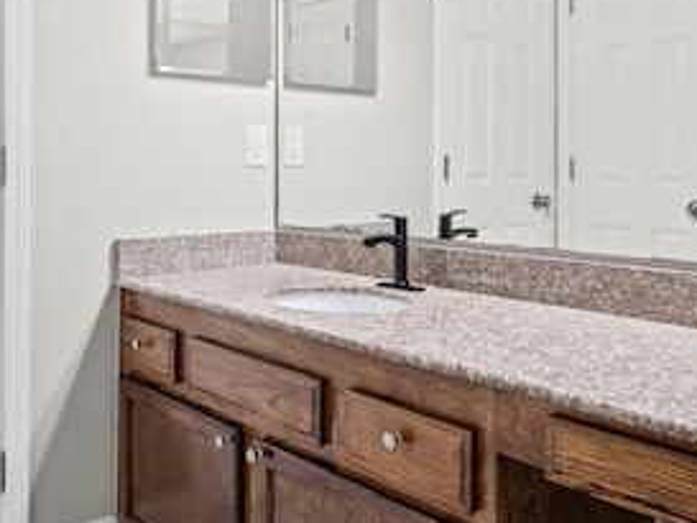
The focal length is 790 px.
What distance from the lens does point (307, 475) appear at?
1.55 meters

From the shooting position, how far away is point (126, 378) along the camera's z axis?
214 cm

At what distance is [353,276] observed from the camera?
220 cm

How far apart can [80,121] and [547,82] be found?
3.87ft

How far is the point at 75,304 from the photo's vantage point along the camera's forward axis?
2.07m

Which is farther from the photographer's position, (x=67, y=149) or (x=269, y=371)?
(x=67, y=149)

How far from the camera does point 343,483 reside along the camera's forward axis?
147cm

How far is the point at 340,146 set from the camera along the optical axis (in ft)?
7.59

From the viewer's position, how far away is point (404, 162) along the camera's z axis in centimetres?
215

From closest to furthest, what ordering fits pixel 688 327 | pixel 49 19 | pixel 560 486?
1. pixel 560 486
2. pixel 688 327
3. pixel 49 19

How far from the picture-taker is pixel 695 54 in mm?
1508

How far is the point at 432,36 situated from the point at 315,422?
3.50 ft

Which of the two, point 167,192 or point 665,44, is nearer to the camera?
point 665,44

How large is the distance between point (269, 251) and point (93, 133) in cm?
67

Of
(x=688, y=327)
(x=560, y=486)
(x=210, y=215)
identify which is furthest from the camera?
(x=210, y=215)

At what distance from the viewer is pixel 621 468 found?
1.07m

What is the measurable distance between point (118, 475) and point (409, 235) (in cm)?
102

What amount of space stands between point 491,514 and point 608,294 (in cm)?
61

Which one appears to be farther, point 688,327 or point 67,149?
point 67,149

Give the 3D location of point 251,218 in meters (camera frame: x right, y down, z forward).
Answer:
(-0.30, -0.14, 2.41)

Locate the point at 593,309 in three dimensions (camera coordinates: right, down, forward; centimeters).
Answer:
(51, 9, 170)

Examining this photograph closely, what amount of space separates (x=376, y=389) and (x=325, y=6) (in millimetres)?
1308

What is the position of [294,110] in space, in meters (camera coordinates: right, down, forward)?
(-0.17, -0.47, 2.38)
